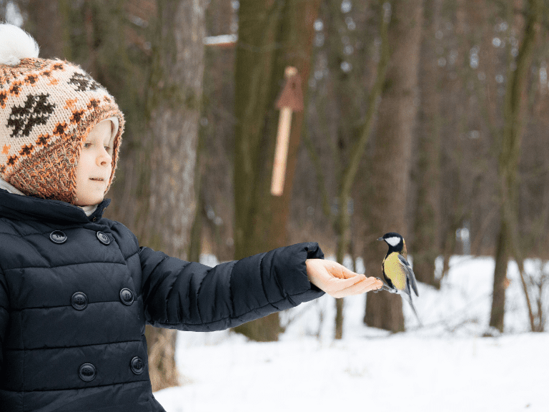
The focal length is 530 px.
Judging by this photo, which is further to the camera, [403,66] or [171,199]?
[403,66]

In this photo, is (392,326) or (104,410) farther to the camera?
(392,326)

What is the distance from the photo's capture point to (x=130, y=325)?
4.92 feet

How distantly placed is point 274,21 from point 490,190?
10412mm

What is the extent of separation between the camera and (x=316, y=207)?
19107mm

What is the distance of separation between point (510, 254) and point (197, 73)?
199 inches

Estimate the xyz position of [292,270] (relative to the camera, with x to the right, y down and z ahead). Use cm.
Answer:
(5, 18, 152)

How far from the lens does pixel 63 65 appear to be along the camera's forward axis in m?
1.60

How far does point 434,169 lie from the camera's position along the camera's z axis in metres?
10.3

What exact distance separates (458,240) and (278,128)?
10.1 metres

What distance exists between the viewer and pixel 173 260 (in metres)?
1.80

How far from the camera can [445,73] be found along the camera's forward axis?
44.0 ft

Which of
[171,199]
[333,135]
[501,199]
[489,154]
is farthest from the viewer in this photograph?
[333,135]

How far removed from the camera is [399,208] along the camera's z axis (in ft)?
23.3

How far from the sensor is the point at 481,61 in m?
12.5

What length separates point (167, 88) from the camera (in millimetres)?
3563

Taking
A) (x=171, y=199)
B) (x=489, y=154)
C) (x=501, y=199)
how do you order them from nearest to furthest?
(x=171, y=199), (x=501, y=199), (x=489, y=154)

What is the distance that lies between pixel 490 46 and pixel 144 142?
11.5m

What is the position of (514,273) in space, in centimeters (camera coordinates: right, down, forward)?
(467, 132, 1039)

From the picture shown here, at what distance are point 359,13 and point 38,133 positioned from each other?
30.1 ft

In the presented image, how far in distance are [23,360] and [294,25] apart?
5.24m

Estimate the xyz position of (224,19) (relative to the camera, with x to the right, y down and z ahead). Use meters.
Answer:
(-0.89, -3.29, 9.45)

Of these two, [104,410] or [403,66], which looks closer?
[104,410]
